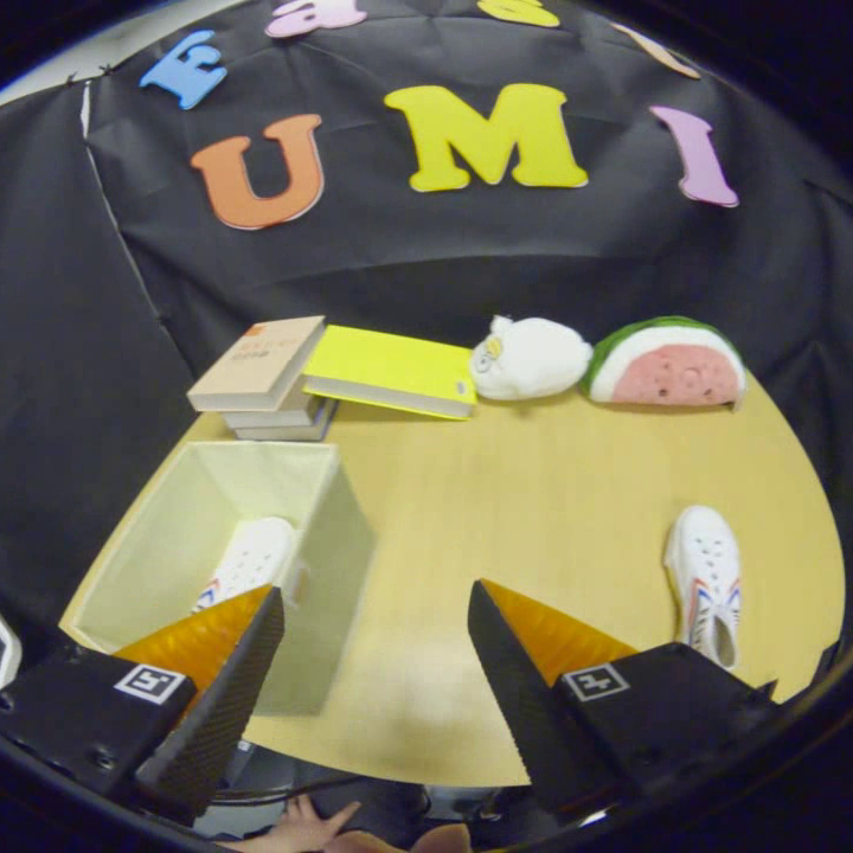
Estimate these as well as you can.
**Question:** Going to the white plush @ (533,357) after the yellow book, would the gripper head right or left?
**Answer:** right

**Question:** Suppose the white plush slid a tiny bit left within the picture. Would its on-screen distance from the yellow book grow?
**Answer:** no

